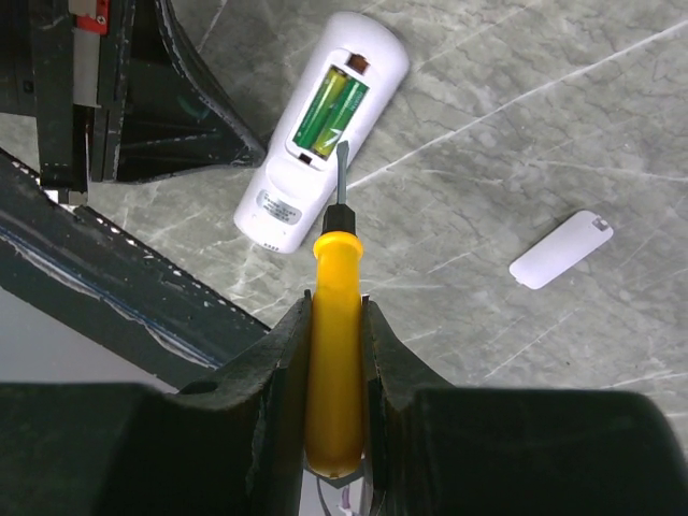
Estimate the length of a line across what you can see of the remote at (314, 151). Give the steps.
Real size ≈ 13.9 cm
Edges: (267, 247), (379, 23)
Apparent size = √((379 - 267)² + (247 - 23)²) = 250 px
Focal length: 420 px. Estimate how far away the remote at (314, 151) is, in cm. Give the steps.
Depth = focal length · real size / apparent size = 420 · 13.9 / 250 = 23.4 cm
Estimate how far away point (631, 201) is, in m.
0.24
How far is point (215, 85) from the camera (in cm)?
19.6
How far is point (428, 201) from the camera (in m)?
0.26
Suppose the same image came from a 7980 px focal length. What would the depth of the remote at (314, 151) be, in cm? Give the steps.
Depth = focal length · real size / apparent size = 7980 · 13.9 / 250 = 443.7 cm
